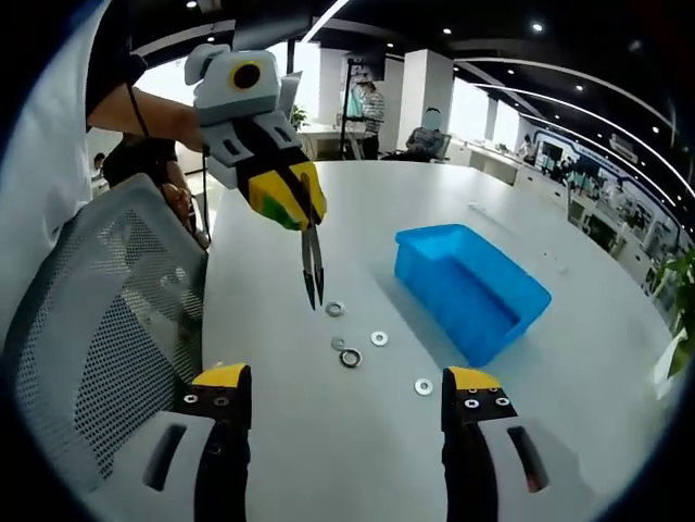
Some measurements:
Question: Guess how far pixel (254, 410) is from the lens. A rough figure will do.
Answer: I'd say 14 cm.

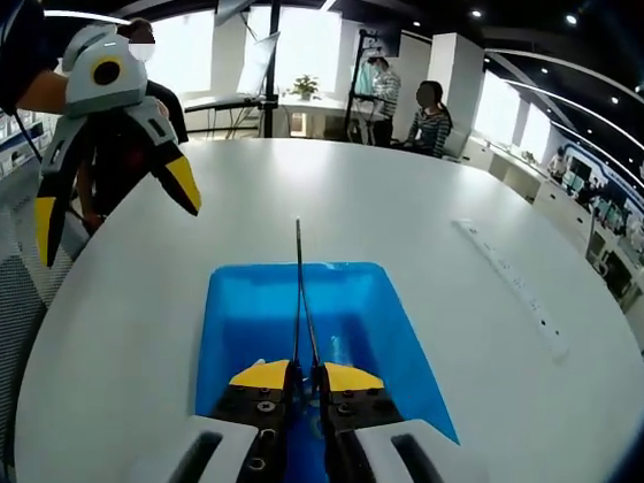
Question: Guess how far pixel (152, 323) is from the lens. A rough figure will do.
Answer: I'd say 16 cm.

